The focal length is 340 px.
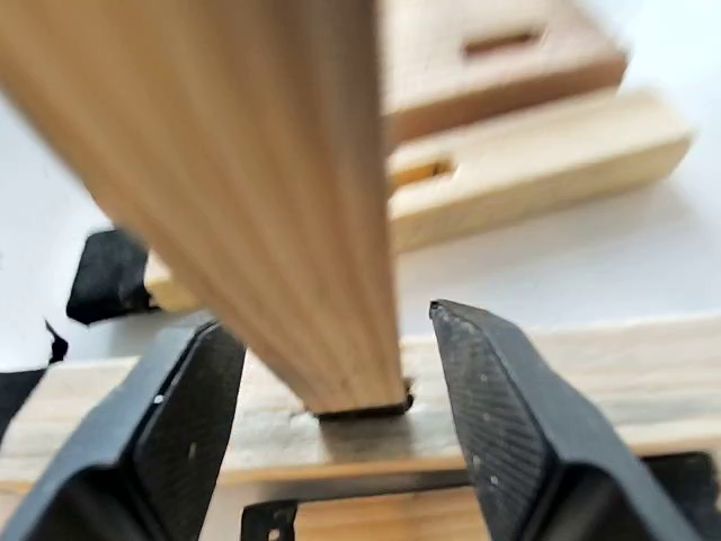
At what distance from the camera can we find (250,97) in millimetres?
32

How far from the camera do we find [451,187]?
13.3cm

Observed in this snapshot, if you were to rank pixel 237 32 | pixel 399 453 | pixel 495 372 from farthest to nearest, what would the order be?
pixel 399 453 > pixel 495 372 > pixel 237 32

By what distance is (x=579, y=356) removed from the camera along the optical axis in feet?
0.322

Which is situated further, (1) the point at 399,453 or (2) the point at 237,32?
(1) the point at 399,453

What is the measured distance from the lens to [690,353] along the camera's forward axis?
9.5 cm

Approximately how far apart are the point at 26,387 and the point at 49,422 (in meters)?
0.020

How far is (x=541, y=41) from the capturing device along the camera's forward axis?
5.77 inches

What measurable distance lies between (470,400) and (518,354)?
0.055 feet

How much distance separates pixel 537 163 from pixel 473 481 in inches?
4.52

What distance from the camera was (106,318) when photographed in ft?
0.453

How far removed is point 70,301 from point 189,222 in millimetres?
132

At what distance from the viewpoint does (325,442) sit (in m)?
0.095

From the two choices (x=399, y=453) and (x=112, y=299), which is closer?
(x=399, y=453)

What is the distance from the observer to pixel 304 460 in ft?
0.307

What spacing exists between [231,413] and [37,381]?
0.283 feet

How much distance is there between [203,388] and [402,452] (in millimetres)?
50

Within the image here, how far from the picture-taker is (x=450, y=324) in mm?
83

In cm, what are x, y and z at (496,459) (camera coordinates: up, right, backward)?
(-3.1, 2.6, -6.3)

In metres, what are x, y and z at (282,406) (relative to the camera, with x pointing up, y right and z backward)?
(-0.034, -0.021, -0.099)

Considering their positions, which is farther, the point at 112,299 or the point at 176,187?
the point at 112,299

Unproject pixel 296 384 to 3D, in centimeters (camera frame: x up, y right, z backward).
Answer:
(-2.3, -1.4, -8.2)

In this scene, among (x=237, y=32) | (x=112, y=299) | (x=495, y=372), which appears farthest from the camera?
(x=112, y=299)
